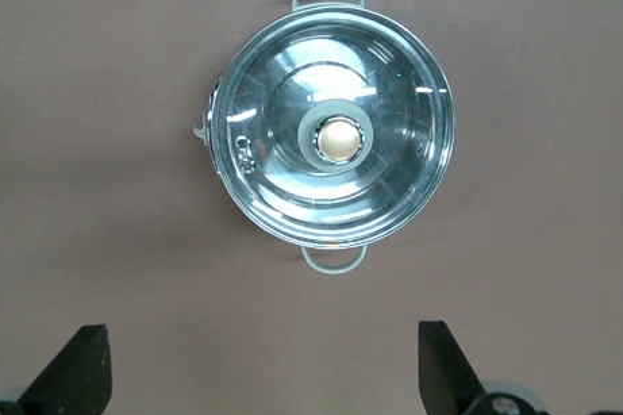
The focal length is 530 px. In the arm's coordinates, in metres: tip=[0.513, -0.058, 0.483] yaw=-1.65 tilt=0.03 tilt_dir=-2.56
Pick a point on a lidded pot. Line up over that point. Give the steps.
Lidded pot: pixel (330, 141)
Spot straight below the gripper: (279, 141)
Offset right in the image ≈ 0.047 m
Offset up in the image ≈ 0.018 m
Image right, in the arm's axes = (cos(yaw), sin(yaw)) = (cos(-1.65), sin(-1.65)) = (-0.079, -0.997)
Image up, in the arm's axes = (-sin(yaw), cos(yaw)) = (0.997, -0.079)
Move = offset right · image right + offset up · image up = 0.047 · (-0.079, -0.997) + 0.018 · (0.997, -0.079) = (0.014, -0.048) m
Target = tip + move = (0.513, -0.058) + (0.014, -0.048) = (0.527, -0.106) m
Distance to move = √(0.014² + (-0.048)²) = 0.050 m
Already lined up (within 0.02 m)? 0.050 ≥ 0.02, so no
